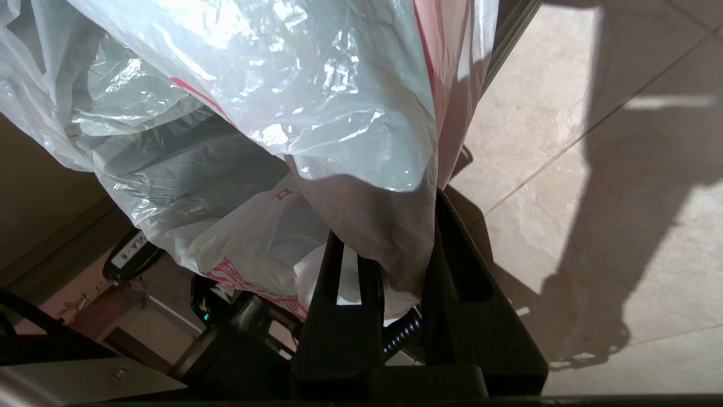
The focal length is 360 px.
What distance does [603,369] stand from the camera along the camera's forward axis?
1.923 ft

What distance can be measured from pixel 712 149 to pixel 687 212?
0.076m

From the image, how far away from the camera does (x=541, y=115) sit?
37.1 cm

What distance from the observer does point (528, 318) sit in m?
0.607

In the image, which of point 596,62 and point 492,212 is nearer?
point 596,62

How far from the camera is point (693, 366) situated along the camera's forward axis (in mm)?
476

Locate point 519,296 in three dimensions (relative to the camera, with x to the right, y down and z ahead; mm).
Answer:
(257, 149, 586)

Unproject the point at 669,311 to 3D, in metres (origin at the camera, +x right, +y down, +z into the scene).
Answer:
(0.394, 0.136, 0.454)

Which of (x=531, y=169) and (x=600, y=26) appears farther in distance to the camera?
(x=531, y=169)

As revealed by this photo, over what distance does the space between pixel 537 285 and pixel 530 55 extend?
35.5cm

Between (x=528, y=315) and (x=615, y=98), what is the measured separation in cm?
39.7

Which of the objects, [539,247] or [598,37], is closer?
[598,37]

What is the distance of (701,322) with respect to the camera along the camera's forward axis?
0.438 metres

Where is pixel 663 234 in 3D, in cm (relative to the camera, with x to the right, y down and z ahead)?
(33.6, 3.3, 39.6)

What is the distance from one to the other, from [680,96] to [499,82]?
0.150m

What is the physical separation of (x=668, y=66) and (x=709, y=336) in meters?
0.358

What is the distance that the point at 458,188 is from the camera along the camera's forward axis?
0.489 m

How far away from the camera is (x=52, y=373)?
25.9 cm

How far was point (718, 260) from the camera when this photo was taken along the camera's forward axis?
382mm

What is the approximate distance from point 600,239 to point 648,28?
0.247 metres

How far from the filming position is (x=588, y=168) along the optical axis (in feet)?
1.265
